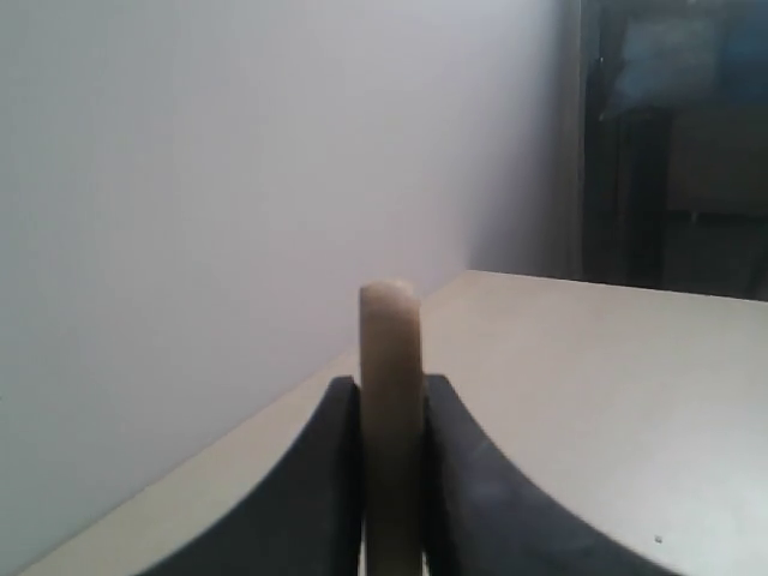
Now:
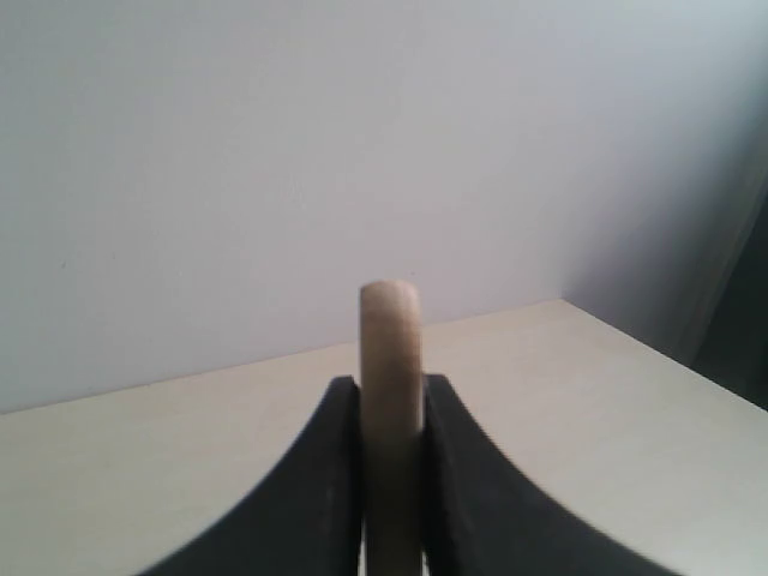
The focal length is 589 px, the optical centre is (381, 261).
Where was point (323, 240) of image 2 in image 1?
[255, 279]
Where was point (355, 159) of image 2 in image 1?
[259, 189]
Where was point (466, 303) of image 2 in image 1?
hidden
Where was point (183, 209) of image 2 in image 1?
[110, 290]
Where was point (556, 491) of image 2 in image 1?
[558, 418]
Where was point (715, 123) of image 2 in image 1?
[530, 77]
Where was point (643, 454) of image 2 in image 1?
[606, 360]
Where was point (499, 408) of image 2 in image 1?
[474, 373]
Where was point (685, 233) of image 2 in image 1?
[540, 179]
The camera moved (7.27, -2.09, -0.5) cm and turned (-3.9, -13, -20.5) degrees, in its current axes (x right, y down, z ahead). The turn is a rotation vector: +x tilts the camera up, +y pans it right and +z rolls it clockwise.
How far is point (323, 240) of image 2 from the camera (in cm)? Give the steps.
In image 1: (255, 279)
Lens distortion: small
Without the rotation = (255, 279) rotated by (3.9, 13, 20.5) degrees = (396, 219)
Parallax in x = 396 − 323 = 73 px
Pixels from centre = 396 − 381 = 15 px
Depth = (focal length × move right − pixels from centre × move ahead) / parallax = (589 × 7.27 − 15 × (-0.5)) / 73 = (4282.03 − (-7.5)) / 73 = 4289.53 / 73 = 58.8 cm
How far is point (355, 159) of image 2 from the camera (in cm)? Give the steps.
In image 1: (259, 189)
Lens distortion: small
Without the rotation = (259, 189) rotated by (3.9, 13, 20.5) degrees = (431, 135)
Parallax in x = 431 − 355 = 76 px
Pixels from centre = 431 − 381 = 50 px
Depth = (focal length × move right − pixels from centre × move ahead) / parallax = (589 × 7.27 − 50 × (-0.5)) / 76 = (4282.03 − (-25)) / 76 = 4307.03 / 76 = 56.7 cm
